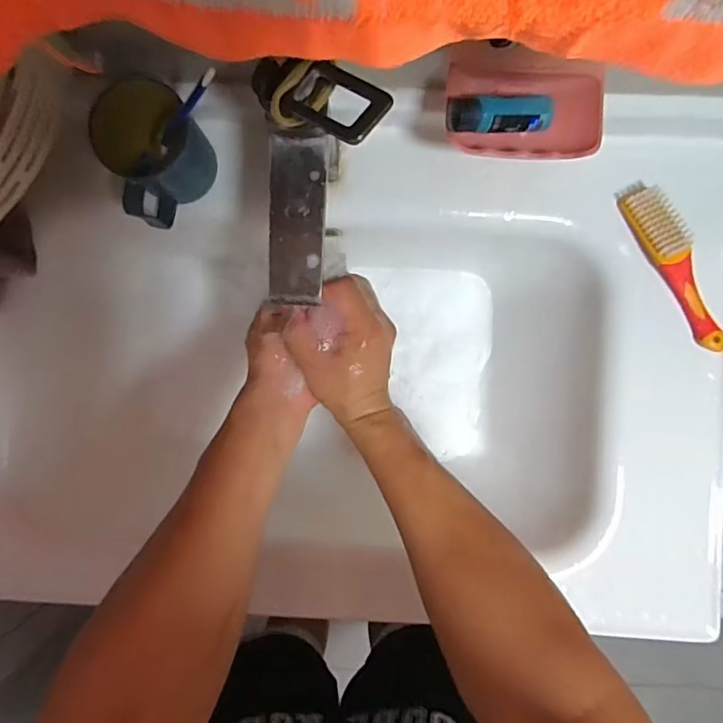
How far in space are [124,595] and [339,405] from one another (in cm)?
20.3

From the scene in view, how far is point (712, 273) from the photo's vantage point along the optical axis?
0.500m

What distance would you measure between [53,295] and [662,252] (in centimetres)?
60.6

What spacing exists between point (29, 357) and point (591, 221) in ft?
2.077

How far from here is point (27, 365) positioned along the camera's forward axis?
0.522 m

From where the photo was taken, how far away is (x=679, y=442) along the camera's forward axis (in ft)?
1.677

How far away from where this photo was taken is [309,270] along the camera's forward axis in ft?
1.228

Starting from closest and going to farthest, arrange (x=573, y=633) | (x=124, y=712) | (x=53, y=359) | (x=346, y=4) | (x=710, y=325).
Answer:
1. (x=346, y=4)
2. (x=124, y=712)
3. (x=573, y=633)
4. (x=710, y=325)
5. (x=53, y=359)

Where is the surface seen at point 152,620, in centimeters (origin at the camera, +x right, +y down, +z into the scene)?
(-13.2, 16.0, 31.9)

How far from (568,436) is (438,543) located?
0.242m

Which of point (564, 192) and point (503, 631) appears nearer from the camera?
point (503, 631)

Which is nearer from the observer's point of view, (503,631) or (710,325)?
(503,631)

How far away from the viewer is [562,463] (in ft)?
1.791

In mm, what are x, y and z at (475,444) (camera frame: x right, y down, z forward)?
(136, 99, 623)

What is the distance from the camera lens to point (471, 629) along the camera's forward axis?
34.7 cm

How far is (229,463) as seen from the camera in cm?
38.9

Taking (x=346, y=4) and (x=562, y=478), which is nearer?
(x=346, y=4)

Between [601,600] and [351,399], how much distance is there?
32.7cm

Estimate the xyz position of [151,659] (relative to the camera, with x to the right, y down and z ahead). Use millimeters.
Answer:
(-128, 179, 310)

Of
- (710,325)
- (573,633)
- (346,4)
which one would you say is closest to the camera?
(346,4)

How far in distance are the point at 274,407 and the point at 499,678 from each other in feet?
0.803

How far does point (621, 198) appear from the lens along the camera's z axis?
49.2cm

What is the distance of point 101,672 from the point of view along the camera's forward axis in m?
0.298
